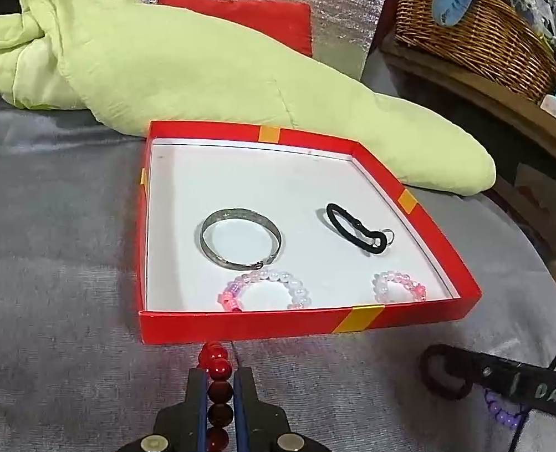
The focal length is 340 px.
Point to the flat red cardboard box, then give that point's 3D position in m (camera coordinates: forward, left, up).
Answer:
(304, 323), at (0.195, -0.017, -0.057)

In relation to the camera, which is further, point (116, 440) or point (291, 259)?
point (291, 259)

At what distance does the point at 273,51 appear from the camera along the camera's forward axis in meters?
0.40

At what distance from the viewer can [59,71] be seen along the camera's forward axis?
288mm

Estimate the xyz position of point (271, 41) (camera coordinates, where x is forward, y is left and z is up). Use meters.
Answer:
(0.409, -0.003, 0.247)

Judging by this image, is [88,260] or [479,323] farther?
[479,323]

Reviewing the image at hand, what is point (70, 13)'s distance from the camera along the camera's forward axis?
0.966ft

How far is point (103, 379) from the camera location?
0.471ft

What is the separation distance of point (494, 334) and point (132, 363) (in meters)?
0.31

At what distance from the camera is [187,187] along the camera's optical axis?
0.30 meters

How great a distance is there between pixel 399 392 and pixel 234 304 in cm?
12.1

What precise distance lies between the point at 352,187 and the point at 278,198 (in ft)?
0.35

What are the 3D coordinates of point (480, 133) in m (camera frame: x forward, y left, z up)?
(0.947, -0.671, 0.326)

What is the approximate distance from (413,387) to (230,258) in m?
0.16

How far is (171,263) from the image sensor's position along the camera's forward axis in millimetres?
225

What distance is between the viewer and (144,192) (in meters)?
0.24

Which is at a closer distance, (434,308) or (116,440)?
(116,440)

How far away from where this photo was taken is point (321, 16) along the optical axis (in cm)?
87.4

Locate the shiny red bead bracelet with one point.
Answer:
(218, 398)
